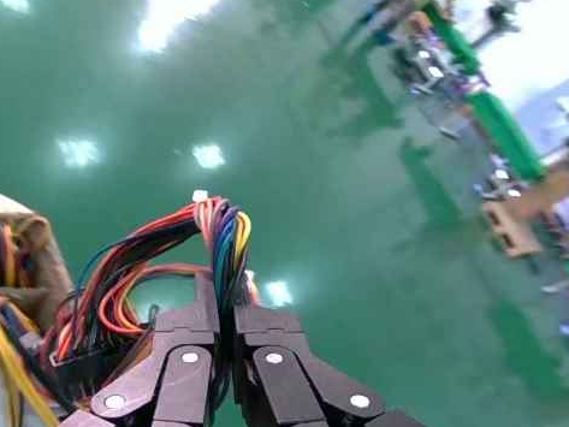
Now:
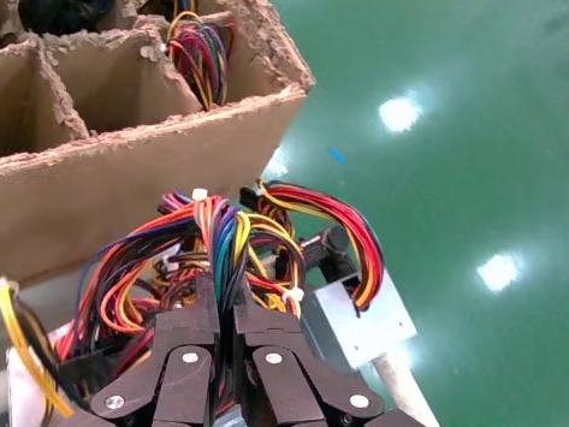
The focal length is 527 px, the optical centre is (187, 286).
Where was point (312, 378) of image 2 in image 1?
on the gripper
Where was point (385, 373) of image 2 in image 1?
out of view
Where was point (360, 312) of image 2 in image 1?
out of view
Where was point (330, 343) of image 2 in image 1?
out of view
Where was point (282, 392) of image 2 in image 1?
on the gripper
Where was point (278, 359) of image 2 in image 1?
on the gripper
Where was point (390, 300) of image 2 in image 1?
out of view
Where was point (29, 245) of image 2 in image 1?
out of view
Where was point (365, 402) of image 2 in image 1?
on the gripper
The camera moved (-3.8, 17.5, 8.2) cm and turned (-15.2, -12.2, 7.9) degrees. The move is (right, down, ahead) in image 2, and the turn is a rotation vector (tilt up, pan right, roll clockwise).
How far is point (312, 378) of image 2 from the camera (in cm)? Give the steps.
In image 1: it moves with the camera, so can't triangulate
Depth by eye ~ 10.9 cm
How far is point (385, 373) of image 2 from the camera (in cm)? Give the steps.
In image 1: out of view, so can't triangulate
Depth by eye ~ 49.6 cm
